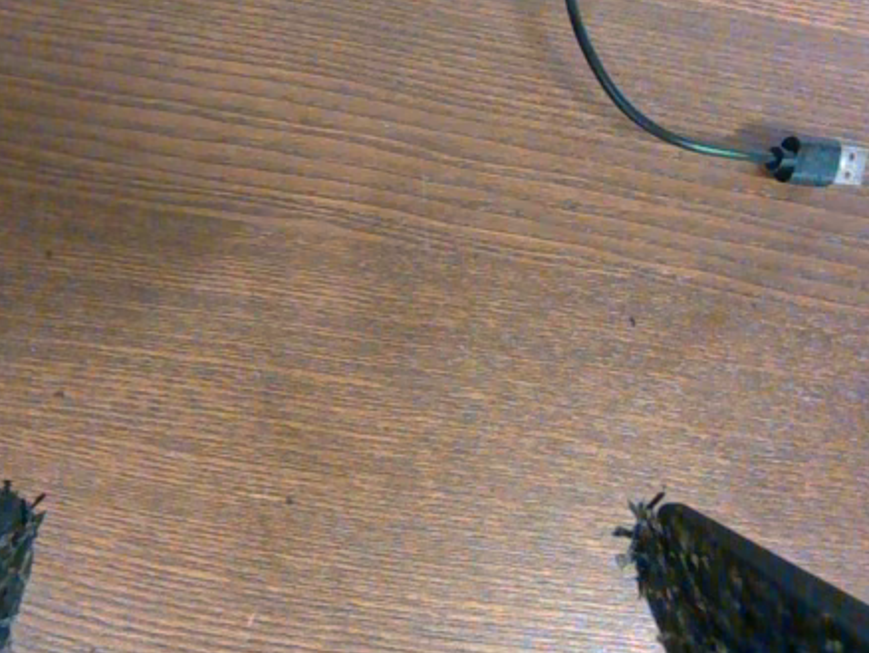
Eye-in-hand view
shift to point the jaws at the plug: right: 154 millimeters; up: 22 millimeters
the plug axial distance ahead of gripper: 138 millimeters
